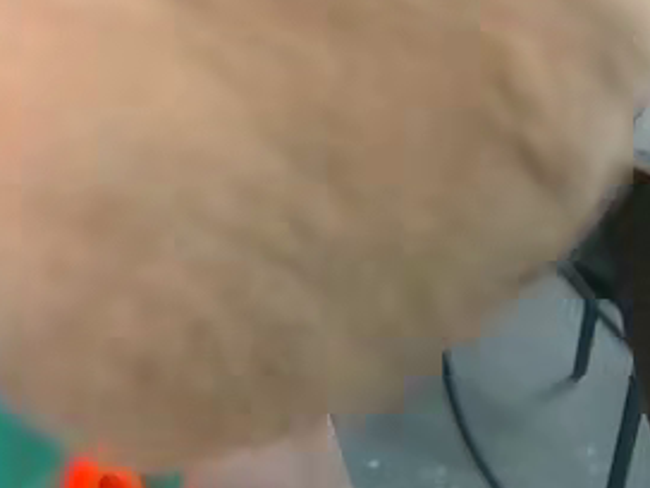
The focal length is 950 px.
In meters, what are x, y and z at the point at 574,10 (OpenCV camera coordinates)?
(0.019, -0.018, 0.073)

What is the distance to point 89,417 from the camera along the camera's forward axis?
0.233 feet

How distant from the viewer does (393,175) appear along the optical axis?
71 millimetres

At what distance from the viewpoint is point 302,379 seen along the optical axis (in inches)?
2.90

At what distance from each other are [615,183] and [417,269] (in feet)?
0.07

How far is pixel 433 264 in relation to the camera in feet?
0.24

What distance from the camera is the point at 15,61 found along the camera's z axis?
0.07 meters

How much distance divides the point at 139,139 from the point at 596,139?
0.04 meters

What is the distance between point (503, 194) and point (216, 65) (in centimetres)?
2.4

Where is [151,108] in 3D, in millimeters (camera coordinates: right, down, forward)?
(-12, -10, 66)

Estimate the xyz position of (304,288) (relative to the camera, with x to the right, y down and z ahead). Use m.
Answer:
(-0.002, 0.003, 0.073)

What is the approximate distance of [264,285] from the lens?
7.1cm

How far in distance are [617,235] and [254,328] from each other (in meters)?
0.04

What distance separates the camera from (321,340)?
0.241 ft

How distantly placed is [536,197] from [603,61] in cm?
1.2

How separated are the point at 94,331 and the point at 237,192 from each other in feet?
0.05

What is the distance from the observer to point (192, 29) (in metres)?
0.07

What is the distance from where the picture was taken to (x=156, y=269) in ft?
0.22
